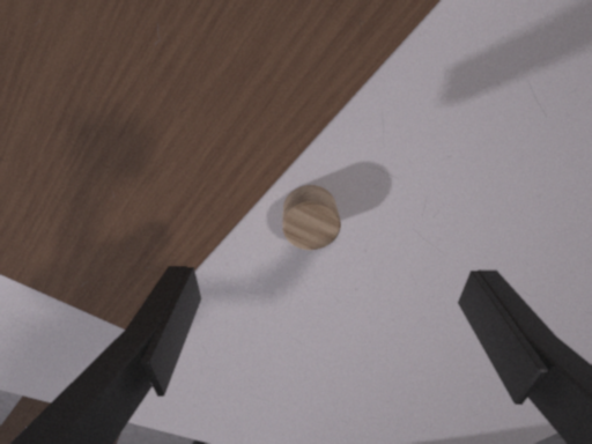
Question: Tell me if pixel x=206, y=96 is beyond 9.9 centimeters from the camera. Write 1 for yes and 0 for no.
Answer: 1

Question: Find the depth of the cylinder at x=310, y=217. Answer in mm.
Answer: 169 millimeters

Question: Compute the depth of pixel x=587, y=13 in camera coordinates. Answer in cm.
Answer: 14.1 centimeters

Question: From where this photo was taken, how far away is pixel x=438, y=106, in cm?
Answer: 16.1 centimeters

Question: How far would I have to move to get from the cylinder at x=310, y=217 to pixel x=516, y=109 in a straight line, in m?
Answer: 0.126 meters

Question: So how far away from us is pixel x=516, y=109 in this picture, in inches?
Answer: 6.4 inches

